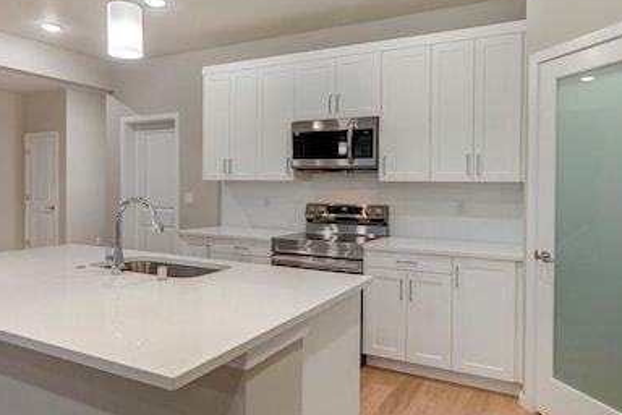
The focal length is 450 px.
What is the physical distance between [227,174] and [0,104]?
4.50m

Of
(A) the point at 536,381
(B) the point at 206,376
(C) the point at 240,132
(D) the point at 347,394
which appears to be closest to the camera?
(B) the point at 206,376

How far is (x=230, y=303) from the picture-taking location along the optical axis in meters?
1.64

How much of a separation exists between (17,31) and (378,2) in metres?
3.41

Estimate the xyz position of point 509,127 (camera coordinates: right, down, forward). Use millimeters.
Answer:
(1344, -549, 3049)

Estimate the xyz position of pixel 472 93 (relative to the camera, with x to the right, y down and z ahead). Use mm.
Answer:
(1133, -810, 3155)

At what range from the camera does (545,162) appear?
2.62 meters

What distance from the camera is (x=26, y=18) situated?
12.7 ft

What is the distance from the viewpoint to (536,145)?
2.66 m

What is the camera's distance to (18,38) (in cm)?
433

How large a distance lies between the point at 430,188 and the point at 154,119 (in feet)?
10.7

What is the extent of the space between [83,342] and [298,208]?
3151mm

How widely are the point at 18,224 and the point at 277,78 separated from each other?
529 cm

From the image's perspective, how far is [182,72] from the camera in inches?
195

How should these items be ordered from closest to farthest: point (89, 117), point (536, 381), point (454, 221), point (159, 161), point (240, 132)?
1. point (536, 381)
2. point (454, 221)
3. point (240, 132)
4. point (159, 161)
5. point (89, 117)

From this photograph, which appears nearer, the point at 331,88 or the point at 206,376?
the point at 206,376

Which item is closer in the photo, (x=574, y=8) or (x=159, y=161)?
(x=574, y=8)

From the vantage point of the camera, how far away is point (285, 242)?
3.64 metres

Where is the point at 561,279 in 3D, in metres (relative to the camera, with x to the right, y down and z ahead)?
(1.41, 0.40, 2.56)

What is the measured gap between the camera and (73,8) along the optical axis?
143 inches

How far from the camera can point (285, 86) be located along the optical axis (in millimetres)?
3944

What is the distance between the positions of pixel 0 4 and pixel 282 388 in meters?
3.85
